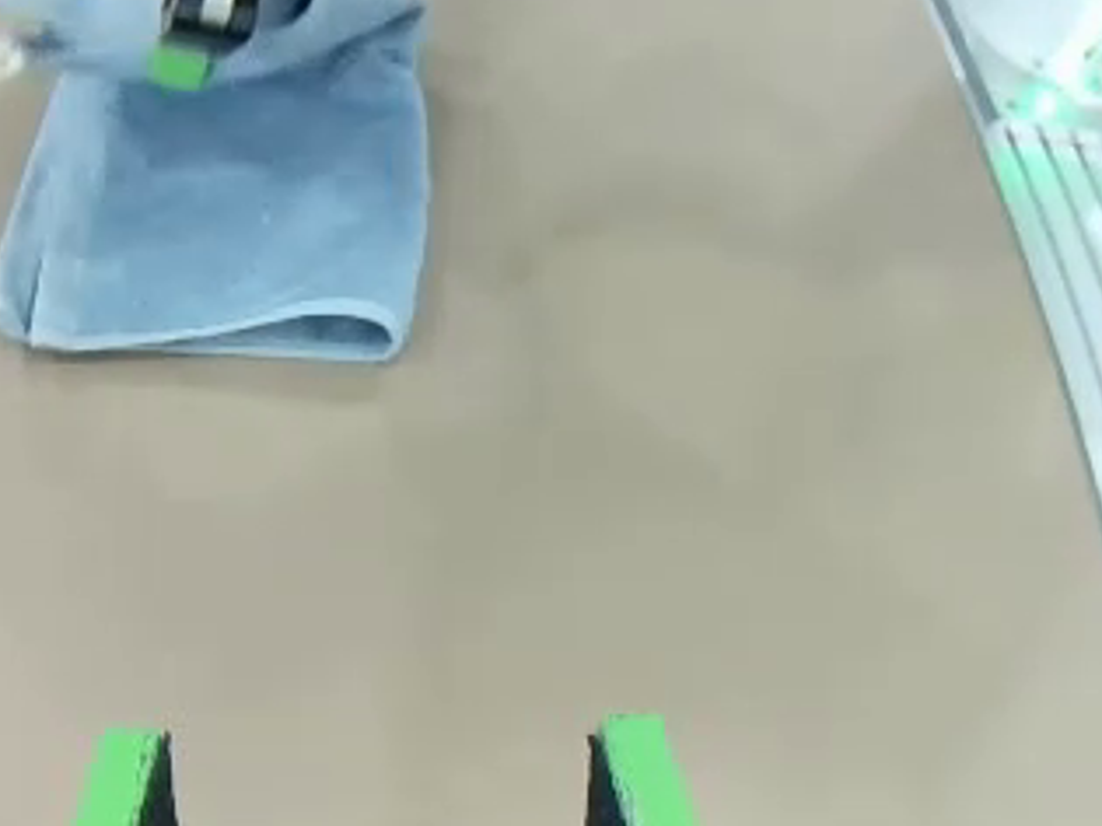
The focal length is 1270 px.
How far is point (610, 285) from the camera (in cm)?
53.6
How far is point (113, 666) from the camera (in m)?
0.43
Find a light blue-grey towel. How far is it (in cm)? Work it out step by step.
Location: (239, 215)
Edges: (32, 151), (424, 161)
Apparent size = sqrt((424 - 32)^2 + (161 - 151)^2) = 392 px
Physical size: about 18.2 cm
Depth = focal length * physical size / apparent size = 1270 * 18.2 / 392 = 59.0 cm
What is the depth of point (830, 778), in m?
0.42
